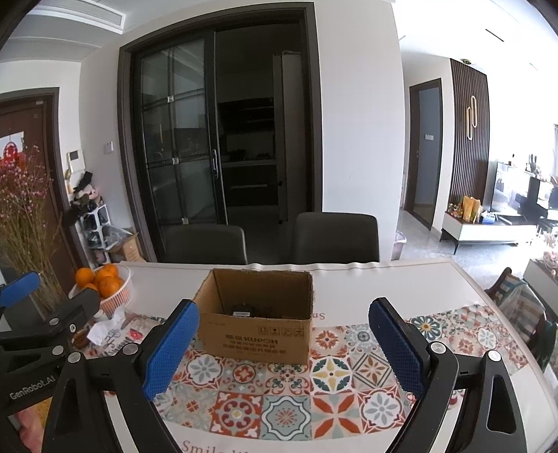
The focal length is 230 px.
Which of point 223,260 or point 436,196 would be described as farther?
point 436,196

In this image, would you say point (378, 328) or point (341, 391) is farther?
point (341, 391)

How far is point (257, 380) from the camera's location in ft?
1.277

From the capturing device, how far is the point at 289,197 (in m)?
1.809

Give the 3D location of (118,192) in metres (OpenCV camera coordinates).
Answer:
(-1.390, -0.310, 1.607)

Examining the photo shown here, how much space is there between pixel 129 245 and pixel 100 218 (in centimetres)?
39.9

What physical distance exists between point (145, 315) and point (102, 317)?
5.56 inches

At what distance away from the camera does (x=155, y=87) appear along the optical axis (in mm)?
1369

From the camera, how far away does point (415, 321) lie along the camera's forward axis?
0.492 m

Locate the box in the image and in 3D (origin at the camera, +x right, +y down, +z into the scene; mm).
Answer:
[248, 310], at (-71, 196, 500)

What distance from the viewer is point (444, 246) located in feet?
7.413

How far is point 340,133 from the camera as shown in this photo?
1.373m

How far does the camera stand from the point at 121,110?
1327mm

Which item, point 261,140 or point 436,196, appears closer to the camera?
point 436,196

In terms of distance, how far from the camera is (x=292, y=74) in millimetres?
1428

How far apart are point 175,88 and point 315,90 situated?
1048 mm

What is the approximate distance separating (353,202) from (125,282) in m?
1.442

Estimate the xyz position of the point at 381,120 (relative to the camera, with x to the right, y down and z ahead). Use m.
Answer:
(0.685, -0.729, 1.312)
